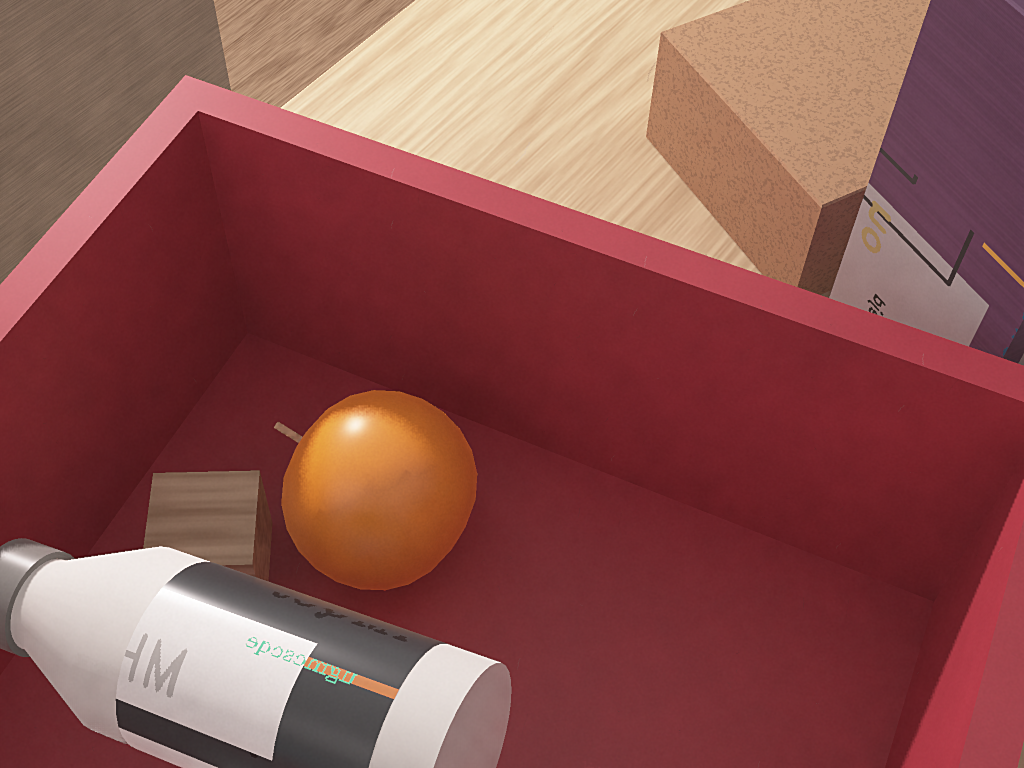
Prompt: How far back from the lens is the bottle at (243, 666)? Use centimetres.
Response: ~32.2 centimetres

Prompt: Looking at this photo, would you say the surface at (884, 25) is nearer to the camera than the surface at (991, 158)? True or false?
Response: False

Prompt: For the surface at (1002, 199) and the surface at (226, 255), which is farther from the camera?
Response: The surface at (226, 255)

Prompt: Estimate the camera's range to the surface at (483, 482). Use centimetres.
Response: ~49.1 centimetres

Prompt: Looking at this photo, would you say the surface at (682, 188) is nearer to the camera than the surface at (810, 174)? True or false?
Response: False

Prompt: How distant is the surface at (483, 482) from the bottle at (243, 666)? Use centimetres.
Response: ~18.0 centimetres

